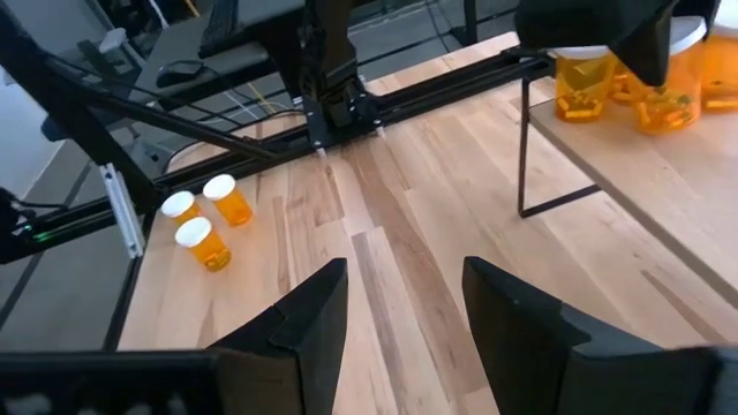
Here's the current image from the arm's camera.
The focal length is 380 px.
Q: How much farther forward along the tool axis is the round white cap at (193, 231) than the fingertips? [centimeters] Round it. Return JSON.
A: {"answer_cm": 34}
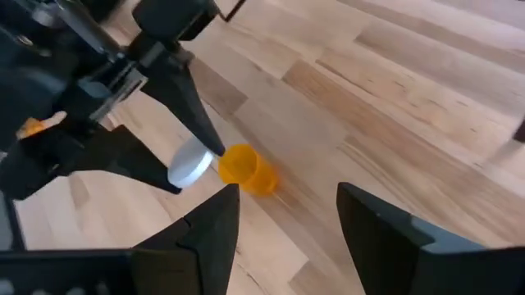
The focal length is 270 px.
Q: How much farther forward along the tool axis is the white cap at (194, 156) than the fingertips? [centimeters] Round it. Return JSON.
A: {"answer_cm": 9}
